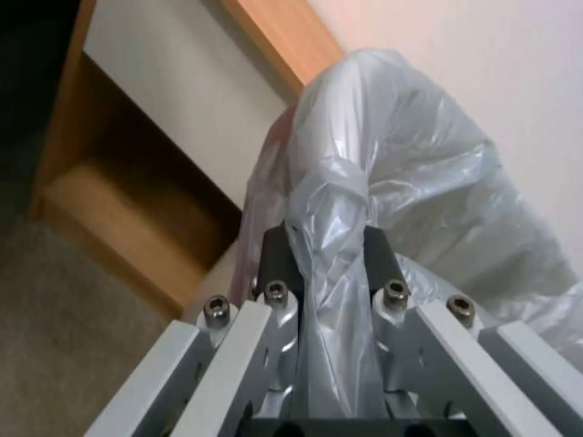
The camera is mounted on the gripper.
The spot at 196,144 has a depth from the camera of 37.6cm.
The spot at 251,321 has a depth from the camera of 8.3cm.
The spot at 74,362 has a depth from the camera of 44.1cm.
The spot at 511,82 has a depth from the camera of 60.4cm.
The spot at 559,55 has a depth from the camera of 57.3cm.
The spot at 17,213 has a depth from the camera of 47.1cm.
